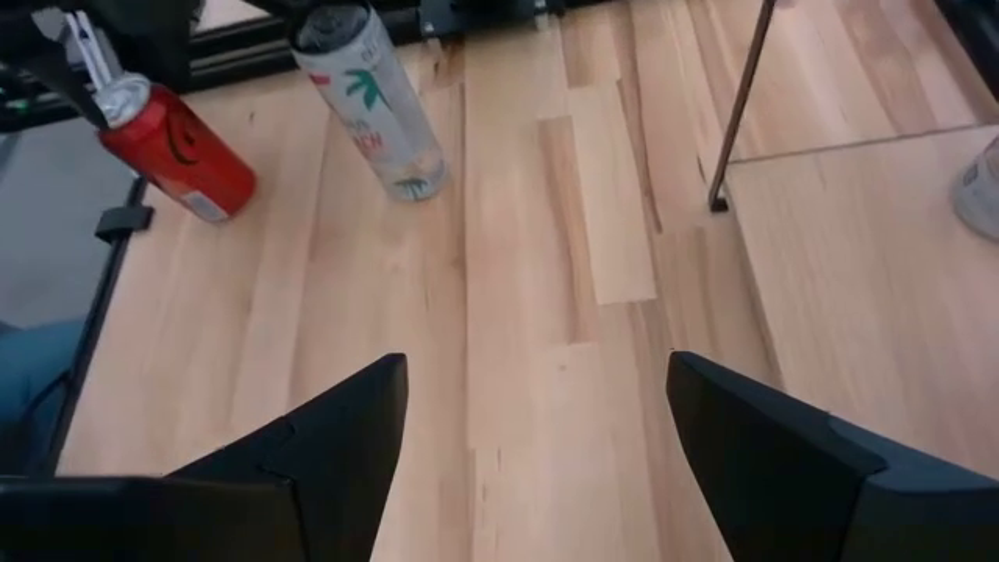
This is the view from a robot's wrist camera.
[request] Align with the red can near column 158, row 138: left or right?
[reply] That's left.
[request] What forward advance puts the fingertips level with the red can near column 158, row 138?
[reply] About 30.3 centimetres.
